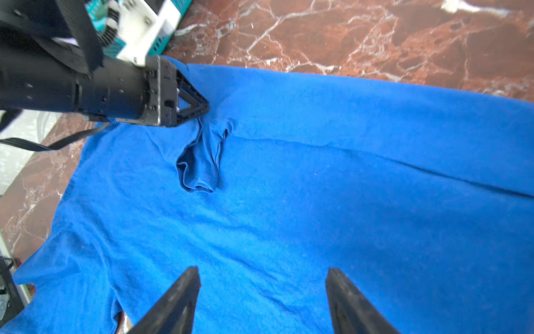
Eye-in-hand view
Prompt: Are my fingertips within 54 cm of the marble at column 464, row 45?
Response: yes

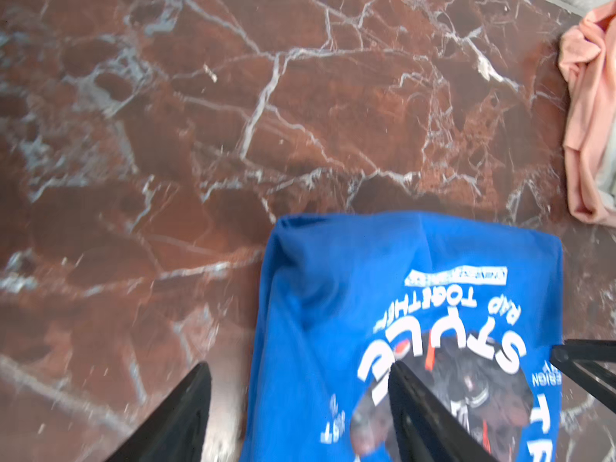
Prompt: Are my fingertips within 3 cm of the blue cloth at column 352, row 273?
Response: no

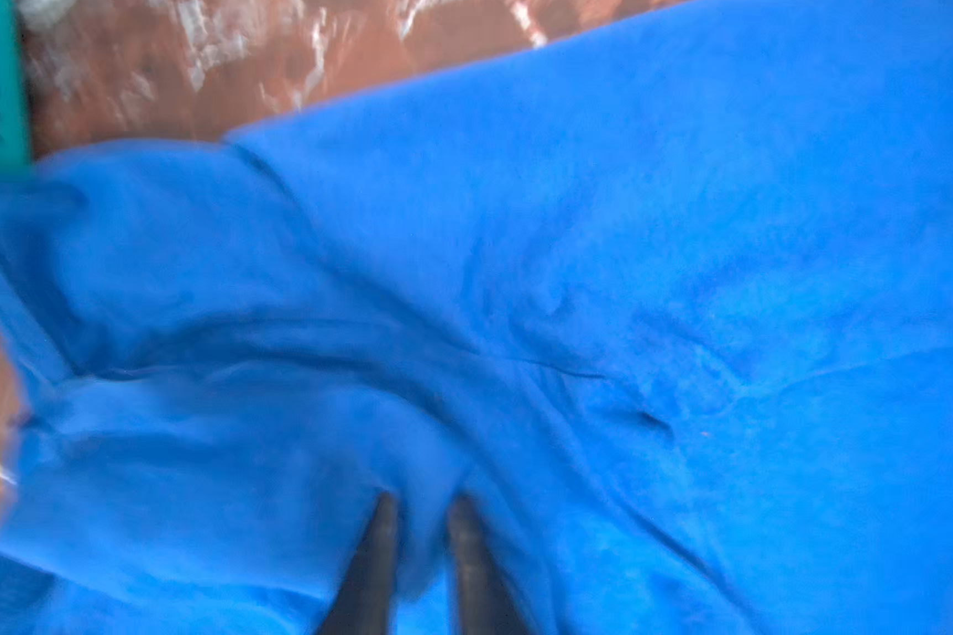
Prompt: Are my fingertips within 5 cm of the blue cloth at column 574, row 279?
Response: no

